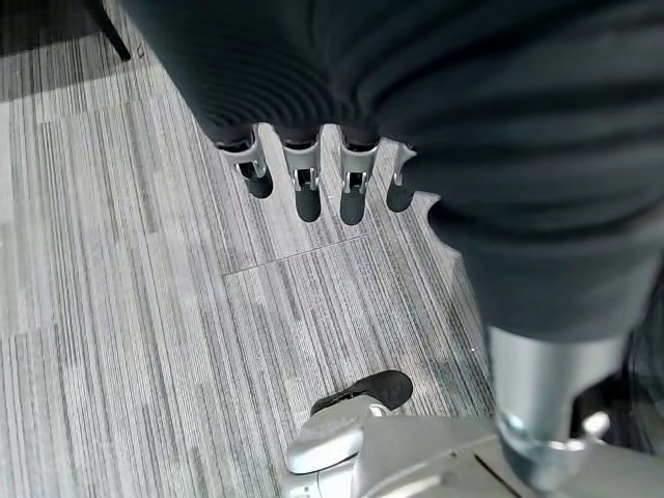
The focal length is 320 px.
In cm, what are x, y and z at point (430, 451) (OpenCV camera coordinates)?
(5.2, 10.5, 18.6)

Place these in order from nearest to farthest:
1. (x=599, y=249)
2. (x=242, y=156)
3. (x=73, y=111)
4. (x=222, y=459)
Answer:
(x=599, y=249) → (x=242, y=156) → (x=222, y=459) → (x=73, y=111)

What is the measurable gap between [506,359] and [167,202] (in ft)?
2.214

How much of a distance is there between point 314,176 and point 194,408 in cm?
51.9

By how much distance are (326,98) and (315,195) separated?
0.357 feet

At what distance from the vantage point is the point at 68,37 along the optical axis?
712 millimetres

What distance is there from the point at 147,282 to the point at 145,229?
0.103 m

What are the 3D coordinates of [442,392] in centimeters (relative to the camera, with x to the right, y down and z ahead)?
(17.4, 21.0, 54.5)

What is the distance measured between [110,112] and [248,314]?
51.6 centimetres

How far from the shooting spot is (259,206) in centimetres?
62.3

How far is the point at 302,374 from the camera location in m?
0.551

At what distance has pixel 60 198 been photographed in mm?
620

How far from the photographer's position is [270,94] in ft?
0.215

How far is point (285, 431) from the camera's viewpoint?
1.737ft

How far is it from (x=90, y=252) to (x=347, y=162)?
64.2 cm

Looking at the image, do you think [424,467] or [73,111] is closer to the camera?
[424,467]

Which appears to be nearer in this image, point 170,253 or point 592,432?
point 592,432

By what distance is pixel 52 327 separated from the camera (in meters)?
0.560

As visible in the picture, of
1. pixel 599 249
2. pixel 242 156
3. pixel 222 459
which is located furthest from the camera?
pixel 222 459

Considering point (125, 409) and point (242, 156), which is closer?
point (242, 156)

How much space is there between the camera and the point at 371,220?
61.9 cm

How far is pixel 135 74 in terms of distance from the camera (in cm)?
69.0

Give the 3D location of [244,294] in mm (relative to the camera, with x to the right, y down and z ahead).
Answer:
(-170, 48, 583)
